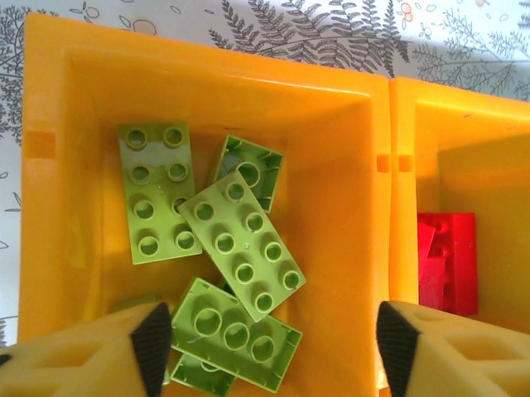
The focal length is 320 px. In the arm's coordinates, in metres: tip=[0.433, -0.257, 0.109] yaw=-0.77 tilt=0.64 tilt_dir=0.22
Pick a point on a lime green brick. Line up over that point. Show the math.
Lime green brick: pixel (155, 152)
Where the gripper would land: (228, 285)
Error right in the image ~ -0.031 m
Error up in the image ~ 0.059 m
Image right, in the arm's axes = (cos(yaw), sin(yaw)) = (cos(-0.77), sin(-0.77)) = (0.718, -0.696)
Image up, in the arm's axes = (-sin(yaw), cos(yaw)) = (0.696, 0.718)
Move = error right * image right + error up * image up = -0.031 * (0.718, -0.696) + 0.059 * (0.696, 0.718) = (0.019, 0.064) m
New position = tip + move = (0.433, -0.257) + (0.019, 0.064) = (0.452, -0.193) m
Distance to move = sqrt(0.019**2 + 0.064**2) = 0.067 m
Lined up before moving (within 0.02 m)? 0.067 >= 0.02, so no
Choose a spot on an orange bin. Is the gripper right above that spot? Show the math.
Orange bin: pixel (94, 78)
Where the gripper would land: (228, 285)
Error right in the image ~ -0.050 m
Error up in the image ~ 0.071 m
Image right, in the arm's axes = (cos(yaw), sin(yaw)) = (cos(-0.77), sin(-0.77)) = (0.718, -0.696)
Image up, in the arm's axes = (-sin(yaw), cos(yaw)) = (0.696, 0.718)
Move = error right * image right + error up * image up = -0.050 * (0.718, -0.696) + 0.071 * (0.696, 0.718) = (0.014, 0.086) m
New position = tip + move = (0.433, -0.257) + (0.014, 0.086) = (0.447, -0.171) m
Distance to move = sqrt(0.014**2 + 0.086**2) = 0.087 m
Lined up (within 0.02 m)? 0.087 >= 0.02, so no
